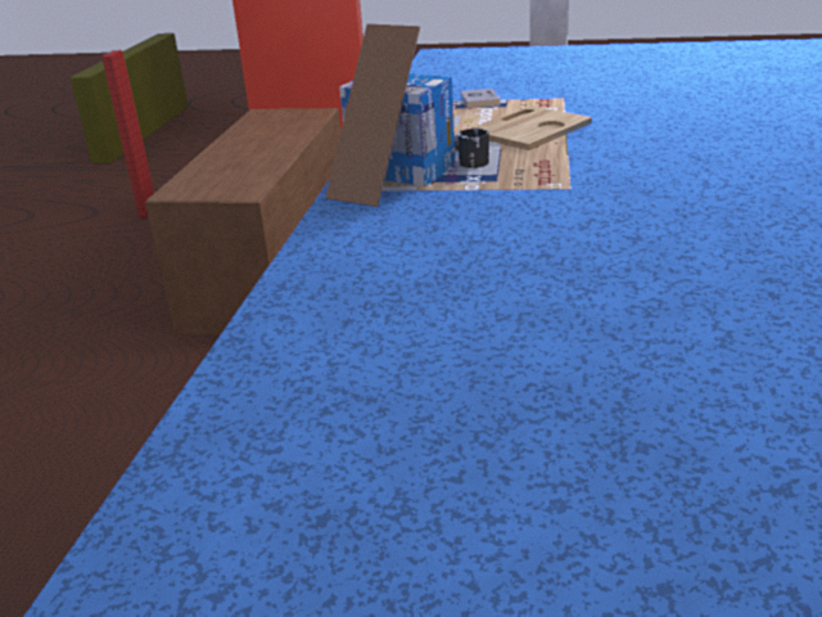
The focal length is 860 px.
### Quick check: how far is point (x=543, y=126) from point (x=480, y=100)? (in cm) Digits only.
16

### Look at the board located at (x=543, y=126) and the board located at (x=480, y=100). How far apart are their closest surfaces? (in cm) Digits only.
6

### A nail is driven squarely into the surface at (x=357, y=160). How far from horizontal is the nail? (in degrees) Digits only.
35

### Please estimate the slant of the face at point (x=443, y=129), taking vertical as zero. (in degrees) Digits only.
0

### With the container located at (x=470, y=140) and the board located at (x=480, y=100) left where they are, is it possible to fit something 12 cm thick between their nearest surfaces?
yes

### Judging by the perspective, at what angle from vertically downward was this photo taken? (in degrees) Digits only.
61

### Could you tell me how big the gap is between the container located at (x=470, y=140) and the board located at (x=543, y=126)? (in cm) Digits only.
6

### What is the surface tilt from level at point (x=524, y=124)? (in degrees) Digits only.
2

